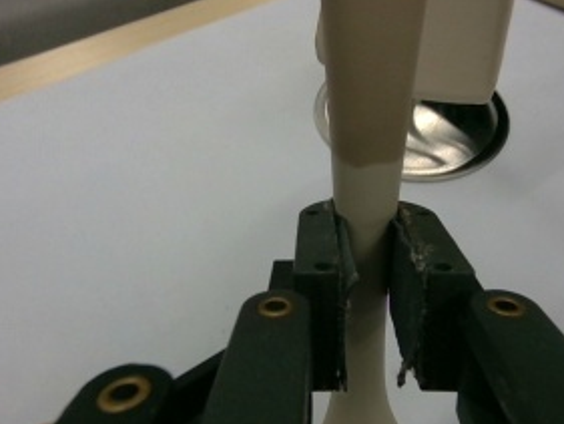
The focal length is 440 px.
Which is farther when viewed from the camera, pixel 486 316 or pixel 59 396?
pixel 59 396

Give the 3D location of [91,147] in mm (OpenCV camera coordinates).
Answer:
(-133, -45, 319)

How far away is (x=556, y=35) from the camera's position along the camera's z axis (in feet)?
1.224

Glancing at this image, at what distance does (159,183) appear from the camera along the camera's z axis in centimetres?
29.2

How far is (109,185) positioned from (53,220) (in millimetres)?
38

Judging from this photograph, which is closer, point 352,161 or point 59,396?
point 352,161

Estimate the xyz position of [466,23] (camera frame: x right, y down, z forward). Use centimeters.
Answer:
(7.9, -8.1, 17.8)

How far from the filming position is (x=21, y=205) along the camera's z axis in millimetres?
288

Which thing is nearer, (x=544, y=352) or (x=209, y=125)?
(x=544, y=352)

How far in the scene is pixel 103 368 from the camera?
0.717 ft

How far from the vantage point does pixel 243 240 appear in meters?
0.260

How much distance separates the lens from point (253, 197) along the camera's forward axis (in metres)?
0.280

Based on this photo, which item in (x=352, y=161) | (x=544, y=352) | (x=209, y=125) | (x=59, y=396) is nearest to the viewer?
(x=544, y=352)

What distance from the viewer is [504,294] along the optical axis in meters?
0.071

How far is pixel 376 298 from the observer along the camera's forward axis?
10.8 centimetres

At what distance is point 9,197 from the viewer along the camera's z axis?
29.3cm

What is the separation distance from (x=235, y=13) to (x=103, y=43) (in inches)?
5.35

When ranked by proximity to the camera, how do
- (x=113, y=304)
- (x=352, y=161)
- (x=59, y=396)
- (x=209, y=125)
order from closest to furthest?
(x=352, y=161) < (x=59, y=396) < (x=113, y=304) < (x=209, y=125)

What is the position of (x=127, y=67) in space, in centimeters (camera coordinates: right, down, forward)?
(-12.9, -12.2, 38.0)

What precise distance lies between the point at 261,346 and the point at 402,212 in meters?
0.053

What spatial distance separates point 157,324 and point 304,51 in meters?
0.263

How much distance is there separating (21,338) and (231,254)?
111mm

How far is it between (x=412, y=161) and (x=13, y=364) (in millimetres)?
250
